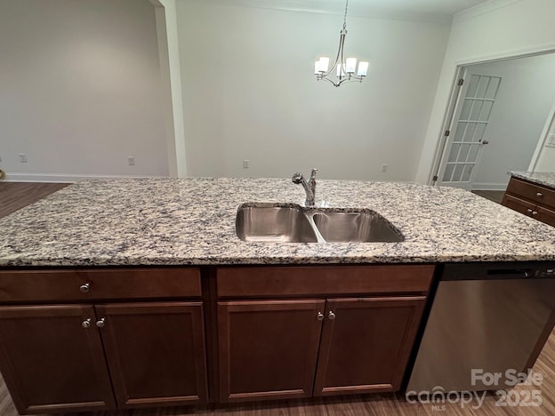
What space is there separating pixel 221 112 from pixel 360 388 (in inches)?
148

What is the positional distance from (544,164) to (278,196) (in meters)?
3.07

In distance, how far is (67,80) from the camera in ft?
13.1

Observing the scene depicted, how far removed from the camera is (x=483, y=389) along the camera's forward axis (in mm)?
1392

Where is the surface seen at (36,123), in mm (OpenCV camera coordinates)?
(-3678, -1300, 4130)

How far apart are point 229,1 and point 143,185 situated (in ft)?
10.3

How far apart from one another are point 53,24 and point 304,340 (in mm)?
5222

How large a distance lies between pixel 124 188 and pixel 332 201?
3.91 feet

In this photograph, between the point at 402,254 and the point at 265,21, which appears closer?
the point at 402,254

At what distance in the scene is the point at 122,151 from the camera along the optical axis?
440cm

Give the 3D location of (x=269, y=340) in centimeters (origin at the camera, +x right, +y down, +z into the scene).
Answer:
(-4, 56, 114)

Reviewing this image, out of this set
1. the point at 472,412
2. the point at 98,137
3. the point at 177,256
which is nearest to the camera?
the point at 177,256

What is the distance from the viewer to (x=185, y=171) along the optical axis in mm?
4165

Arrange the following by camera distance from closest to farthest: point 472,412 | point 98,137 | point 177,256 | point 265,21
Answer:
point 177,256 < point 472,412 < point 265,21 < point 98,137

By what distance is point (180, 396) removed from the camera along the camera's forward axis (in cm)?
121

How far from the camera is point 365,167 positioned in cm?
458

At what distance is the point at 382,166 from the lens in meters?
4.59

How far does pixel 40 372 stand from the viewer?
1.09m

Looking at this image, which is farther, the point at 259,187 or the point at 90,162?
the point at 90,162

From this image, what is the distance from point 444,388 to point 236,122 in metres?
3.80

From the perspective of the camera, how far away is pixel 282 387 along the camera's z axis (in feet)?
4.10

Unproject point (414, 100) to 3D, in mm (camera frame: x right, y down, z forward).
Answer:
(2162, -1701, 4226)

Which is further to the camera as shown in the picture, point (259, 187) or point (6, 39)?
point (6, 39)
